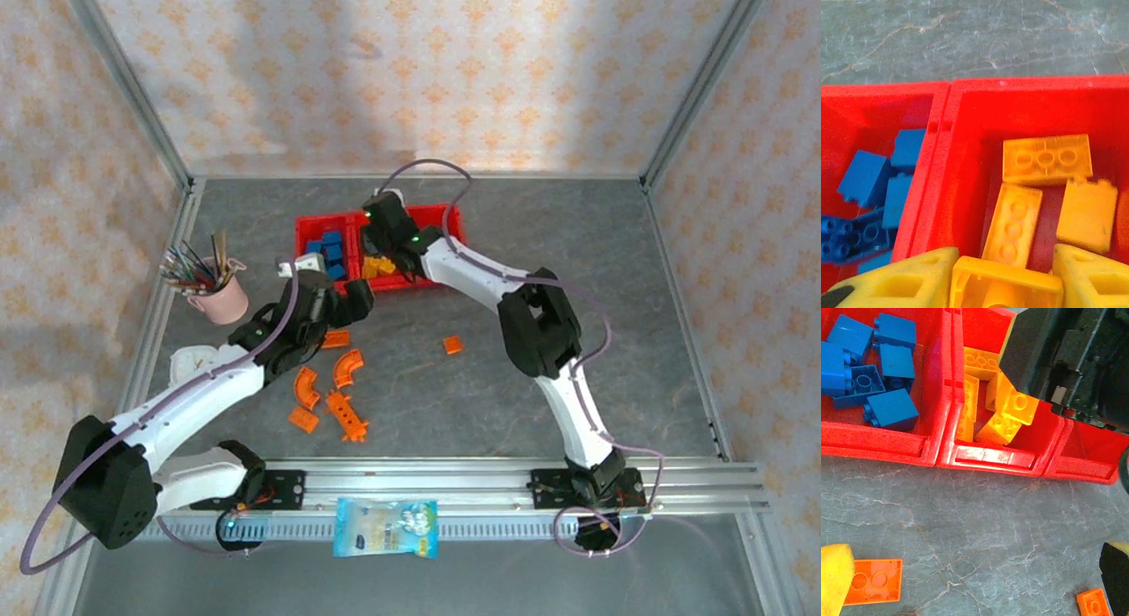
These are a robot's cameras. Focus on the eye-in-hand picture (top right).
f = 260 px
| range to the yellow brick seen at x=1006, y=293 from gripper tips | 0.7 in. |
